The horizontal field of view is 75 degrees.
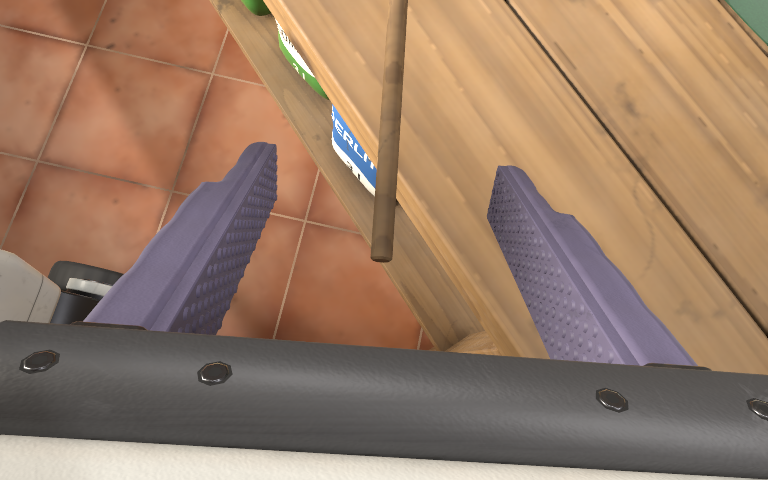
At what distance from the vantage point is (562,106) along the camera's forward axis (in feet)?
1.181

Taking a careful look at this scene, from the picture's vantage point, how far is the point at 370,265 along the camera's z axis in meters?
1.217

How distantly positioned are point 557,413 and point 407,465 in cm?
2.4

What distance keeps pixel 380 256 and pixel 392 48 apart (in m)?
0.106

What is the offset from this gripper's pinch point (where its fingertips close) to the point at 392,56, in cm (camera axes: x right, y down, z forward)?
(0.4, -6.7, 4.1)

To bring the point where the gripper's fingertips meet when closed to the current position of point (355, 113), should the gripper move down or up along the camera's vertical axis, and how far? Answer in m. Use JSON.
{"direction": "up", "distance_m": 0.064}

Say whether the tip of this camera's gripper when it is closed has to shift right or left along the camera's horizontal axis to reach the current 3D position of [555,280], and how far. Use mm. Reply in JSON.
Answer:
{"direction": "right", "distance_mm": 46}

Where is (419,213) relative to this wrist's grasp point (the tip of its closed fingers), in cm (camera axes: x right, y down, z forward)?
(2.4, 0.6, 13.5)

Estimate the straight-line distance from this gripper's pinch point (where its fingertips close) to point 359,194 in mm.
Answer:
762

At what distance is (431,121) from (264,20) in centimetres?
83.6

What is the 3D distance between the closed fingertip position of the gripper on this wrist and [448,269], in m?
0.159

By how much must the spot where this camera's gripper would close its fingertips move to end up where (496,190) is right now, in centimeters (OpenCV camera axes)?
(4.4, 0.4, -0.7)

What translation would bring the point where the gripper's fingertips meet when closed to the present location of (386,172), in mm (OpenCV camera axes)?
(0, -7, 26)

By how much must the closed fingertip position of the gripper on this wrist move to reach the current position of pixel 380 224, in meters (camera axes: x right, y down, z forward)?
(-0.002, 0.017, 0.020)

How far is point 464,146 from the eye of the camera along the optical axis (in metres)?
0.347

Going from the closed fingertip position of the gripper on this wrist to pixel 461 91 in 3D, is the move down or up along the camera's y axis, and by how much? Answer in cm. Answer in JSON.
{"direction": "up", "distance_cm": 8.2}

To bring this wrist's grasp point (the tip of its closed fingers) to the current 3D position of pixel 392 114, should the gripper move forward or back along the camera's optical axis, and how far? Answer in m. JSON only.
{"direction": "forward", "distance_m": 0.033}

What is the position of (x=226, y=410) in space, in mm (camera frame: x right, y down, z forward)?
(-21, 22, 66)

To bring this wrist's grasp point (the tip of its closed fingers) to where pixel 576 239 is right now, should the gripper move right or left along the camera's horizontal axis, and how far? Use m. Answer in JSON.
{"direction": "right", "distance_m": 0.056}

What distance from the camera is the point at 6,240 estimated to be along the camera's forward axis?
46.04 inches
